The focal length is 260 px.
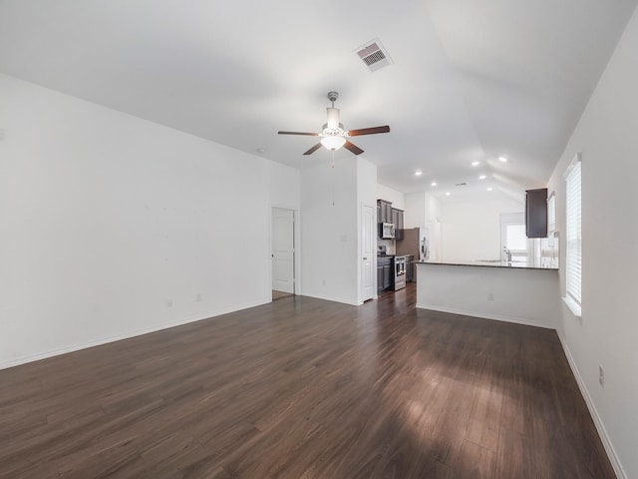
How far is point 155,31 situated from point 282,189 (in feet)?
12.8

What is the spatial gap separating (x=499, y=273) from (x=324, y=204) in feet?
11.8

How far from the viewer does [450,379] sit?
2.55 meters

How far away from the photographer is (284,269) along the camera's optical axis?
6707 millimetres

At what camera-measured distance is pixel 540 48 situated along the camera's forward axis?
1.83 meters

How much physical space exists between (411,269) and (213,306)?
6322 millimetres

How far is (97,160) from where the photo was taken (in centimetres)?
344

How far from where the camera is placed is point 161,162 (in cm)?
406

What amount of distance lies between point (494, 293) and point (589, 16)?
407 cm

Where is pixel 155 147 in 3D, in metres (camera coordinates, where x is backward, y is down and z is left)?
(-3.98, -1.39, 2.46)

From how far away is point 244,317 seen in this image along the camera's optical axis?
4.59 meters

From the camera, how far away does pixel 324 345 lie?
337cm

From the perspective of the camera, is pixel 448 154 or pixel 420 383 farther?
pixel 448 154

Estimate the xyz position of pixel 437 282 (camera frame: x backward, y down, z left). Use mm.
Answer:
(-5141, 843, -2295)

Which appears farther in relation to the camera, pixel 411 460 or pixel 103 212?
pixel 103 212

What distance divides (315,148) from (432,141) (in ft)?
7.10

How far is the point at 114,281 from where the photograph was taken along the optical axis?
3.54m

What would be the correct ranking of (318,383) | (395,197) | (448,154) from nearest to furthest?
1. (318,383)
2. (448,154)
3. (395,197)

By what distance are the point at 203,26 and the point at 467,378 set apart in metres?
3.90

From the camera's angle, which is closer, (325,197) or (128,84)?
(128,84)

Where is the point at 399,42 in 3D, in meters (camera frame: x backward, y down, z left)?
(-2.29, -1.70, -0.69)

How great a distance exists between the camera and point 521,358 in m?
3.02

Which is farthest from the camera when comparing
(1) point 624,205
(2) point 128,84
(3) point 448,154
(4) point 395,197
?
(4) point 395,197
